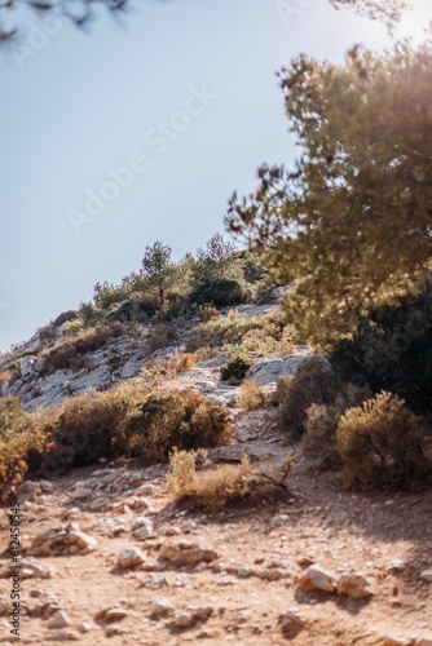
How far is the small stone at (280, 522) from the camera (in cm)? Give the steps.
Opposite edges: (269, 524), (289, 516)
Actual size ~ 23.8 cm
Size in pixels = sqrt((289 - 269)**2 + (524 - 516)**2) = 22 px
Focal length ~ 570 px
Distance = focal length * actual size / size in pixels = 570 * 23.8 / 22 = 616.6 cm
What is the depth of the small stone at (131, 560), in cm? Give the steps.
Opposite edges: (117, 559), (145, 559)
Actual size ~ 28.0 cm
Size in pixels = 145 - 117 = 28 px
Distance = focal length * actual size / size in pixels = 570 * 28.0 / 28 = 570.0 cm
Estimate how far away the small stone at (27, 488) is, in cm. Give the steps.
Opposite edges: (17, 488), (36, 488)
Actual size ~ 28.2 cm
Size in pixels = 36 - 17 = 19 px
Distance = focal length * actual size / size in pixels = 570 * 28.2 / 19 = 846.0 cm
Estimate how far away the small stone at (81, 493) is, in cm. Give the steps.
Opposite edges: (71, 493), (92, 493)
Actual size ~ 30.7 cm
Size in pixels = 92 - 71 = 21 px
Distance = focal length * actual size / size in pixels = 570 * 30.7 / 21 = 833.3 cm
